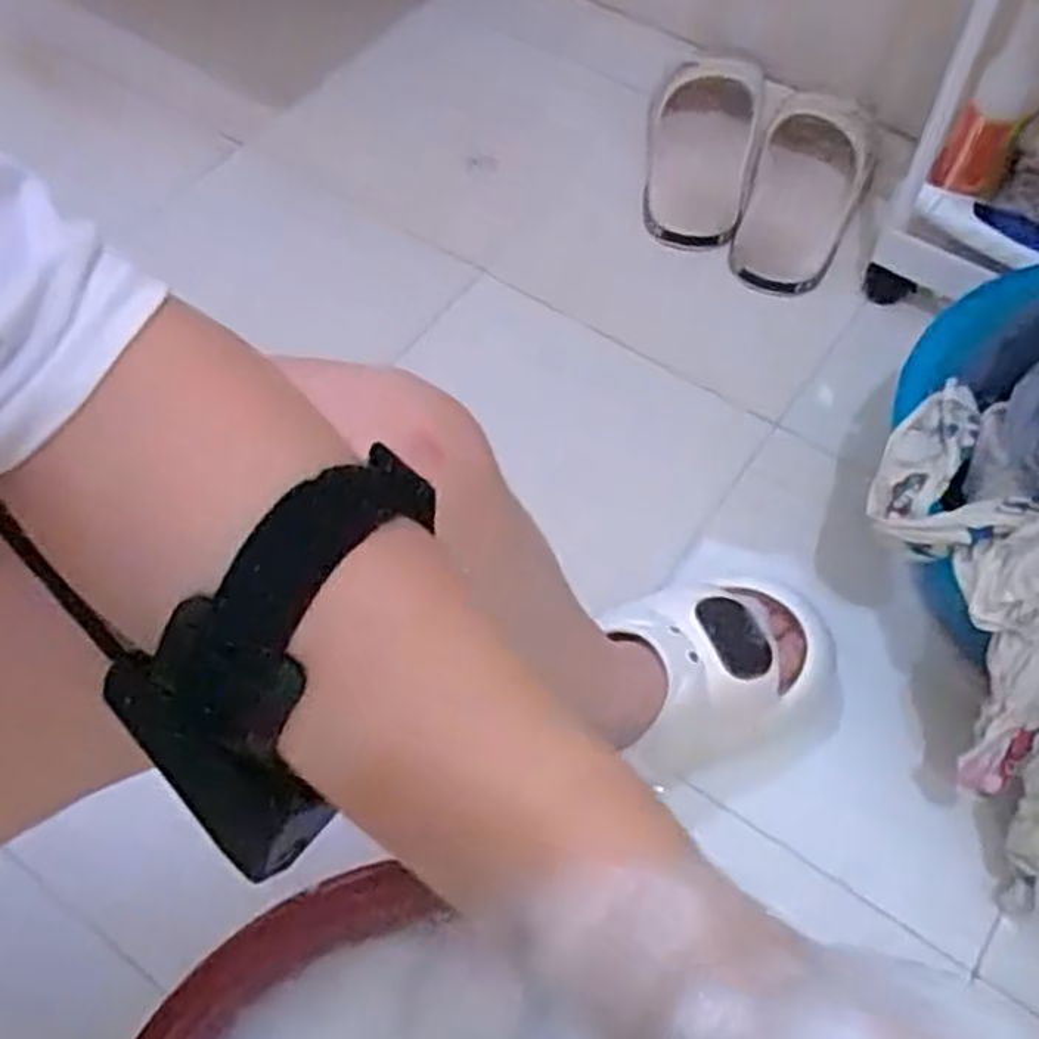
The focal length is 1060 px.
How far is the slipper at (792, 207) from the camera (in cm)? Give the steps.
Edges: (834, 97), (775, 295)
Actual size across the line of sight ≈ 19.4 cm
Size in the image = √((834 − 775)² + (295 − 97)²) = 207 px
Depth = focal length × actual size ÷ size in the image = 1060 × 19.4 ÷ 207 = 99.3 cm
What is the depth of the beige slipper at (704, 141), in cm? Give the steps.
Edges: (715, 56), (682, 249)
Actual size across the line of sight ≈ 18.7 cm
Size in the image = √((715 − 682)² + (249 − 56)²) = 196 px
Depth = focal length × actual size ÷ size in the image = 1060 × 18.7 ÷ 196 = 101.1 cm
